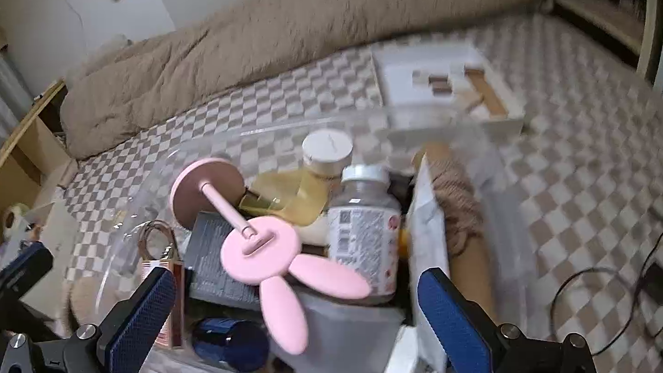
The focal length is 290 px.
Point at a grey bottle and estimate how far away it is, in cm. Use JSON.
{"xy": [363, 226], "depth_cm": 22.4}
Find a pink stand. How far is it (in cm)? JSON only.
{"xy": [268, 249], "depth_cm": 23.4}
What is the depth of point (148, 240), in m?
0.294
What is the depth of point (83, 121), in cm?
77.2
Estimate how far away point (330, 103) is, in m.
0.610
